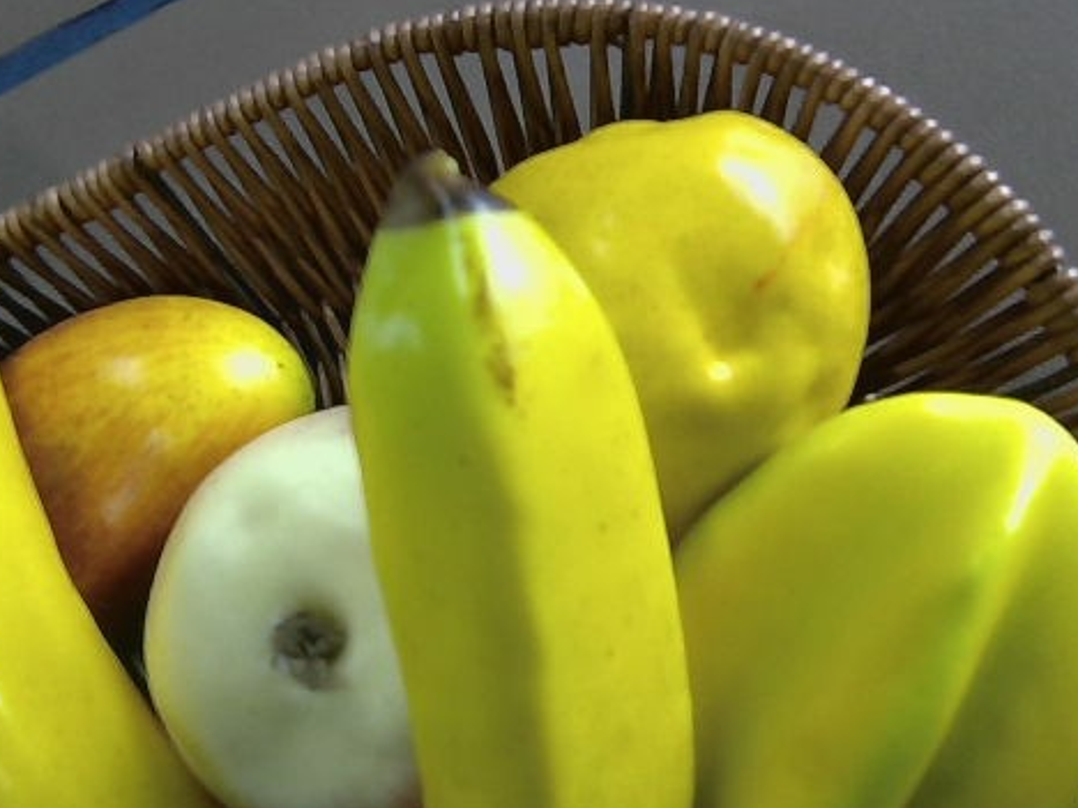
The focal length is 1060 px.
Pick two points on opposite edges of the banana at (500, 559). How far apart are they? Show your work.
True size ~ 3.7 cm
Edge pixels: (381, 576), (664, 536)
Apparent size = sqrt((664 - 381)**2 + (576 - 536)**2) = 286 px
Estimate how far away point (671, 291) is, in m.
0.154
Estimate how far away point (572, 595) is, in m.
0.130
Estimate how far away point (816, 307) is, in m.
0.159
